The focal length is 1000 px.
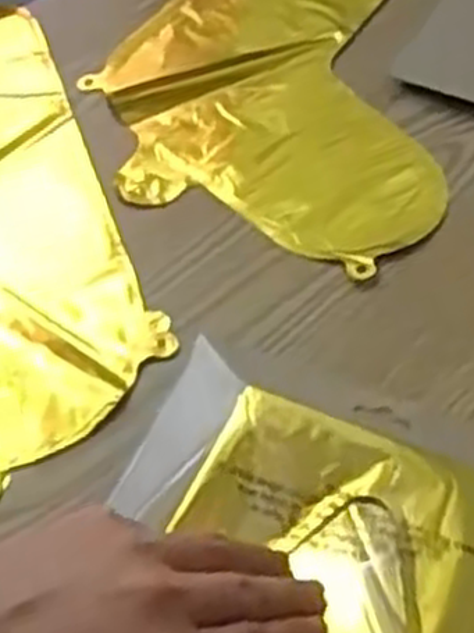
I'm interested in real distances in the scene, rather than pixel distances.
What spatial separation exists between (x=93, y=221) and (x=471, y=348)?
0.22 m

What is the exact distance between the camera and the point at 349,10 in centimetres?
67.7

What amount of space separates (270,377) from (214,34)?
0.30 m

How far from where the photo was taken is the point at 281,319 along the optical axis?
50.6 centimetres

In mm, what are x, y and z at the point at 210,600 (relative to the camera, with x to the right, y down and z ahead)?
(-9, 97, 357)

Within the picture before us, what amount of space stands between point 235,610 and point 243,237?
233 mm

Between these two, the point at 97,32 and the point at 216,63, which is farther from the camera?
the point at 97,32

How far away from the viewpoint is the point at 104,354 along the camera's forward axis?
492 millimetres

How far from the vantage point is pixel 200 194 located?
0.57 m

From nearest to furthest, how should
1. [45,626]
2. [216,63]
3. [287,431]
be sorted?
[45,626] < [287,431] < [216,63]

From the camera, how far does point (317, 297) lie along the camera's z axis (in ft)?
1.69

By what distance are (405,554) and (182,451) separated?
10.9 centimetres

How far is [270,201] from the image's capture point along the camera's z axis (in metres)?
0.56

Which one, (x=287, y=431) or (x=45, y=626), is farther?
(x=287, y=431)

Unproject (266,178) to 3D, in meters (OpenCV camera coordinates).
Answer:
(0.017, -0.080, 0.574)

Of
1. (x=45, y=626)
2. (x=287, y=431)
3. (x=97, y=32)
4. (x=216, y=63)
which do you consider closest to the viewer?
(x=45, y=626)

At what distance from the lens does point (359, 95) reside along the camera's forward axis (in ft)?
2.03

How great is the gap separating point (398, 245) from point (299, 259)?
0.05 meters

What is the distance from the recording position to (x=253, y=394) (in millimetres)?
473

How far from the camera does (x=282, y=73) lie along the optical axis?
63.6 centimetres

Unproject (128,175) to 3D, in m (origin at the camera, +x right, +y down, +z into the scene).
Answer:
(-0.062, -0.081, 0.577)

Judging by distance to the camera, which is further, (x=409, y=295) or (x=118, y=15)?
(x=118, y=15)

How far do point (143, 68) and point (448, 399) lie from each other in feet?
1.01
